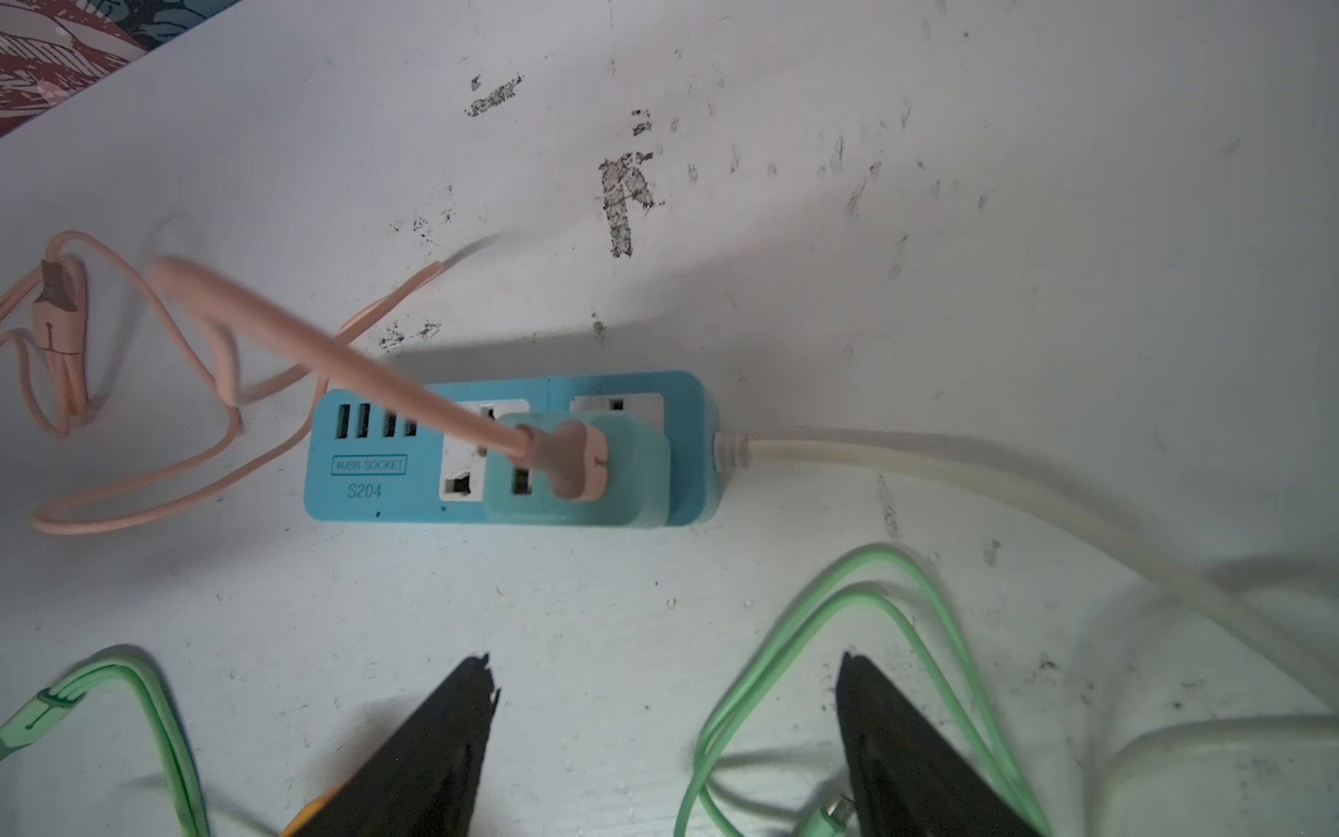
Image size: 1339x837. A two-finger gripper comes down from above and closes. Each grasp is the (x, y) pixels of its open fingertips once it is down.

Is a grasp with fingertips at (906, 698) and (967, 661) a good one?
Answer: Yes

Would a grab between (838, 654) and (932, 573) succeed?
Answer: No

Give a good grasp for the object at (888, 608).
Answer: [[844, 614], [967, 696]]

